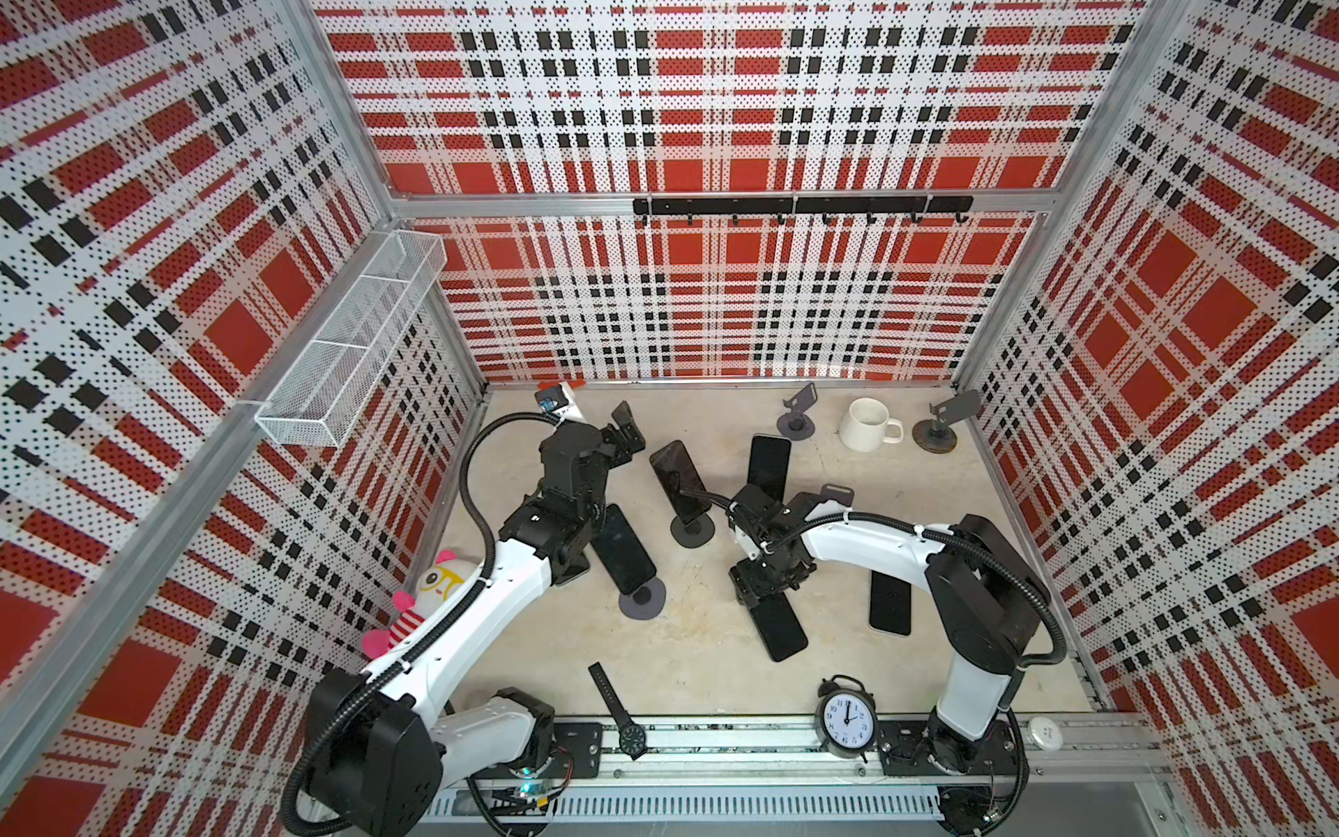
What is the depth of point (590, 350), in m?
1.217
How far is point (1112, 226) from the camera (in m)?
0.823
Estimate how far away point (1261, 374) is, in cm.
60.6
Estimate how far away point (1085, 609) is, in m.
0.891
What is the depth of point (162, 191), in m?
0.543
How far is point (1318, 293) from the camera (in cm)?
55.1
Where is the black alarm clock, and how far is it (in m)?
(845, 716), 0.753 m
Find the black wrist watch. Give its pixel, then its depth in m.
(632, 737), 0.756 m
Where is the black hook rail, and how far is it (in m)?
(914, 206), 0.897 m
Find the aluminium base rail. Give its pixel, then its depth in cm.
(594, 770), 73.1 cm
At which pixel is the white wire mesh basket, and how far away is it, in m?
(316, 402), 0.694 m
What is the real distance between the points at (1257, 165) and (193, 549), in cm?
131.2
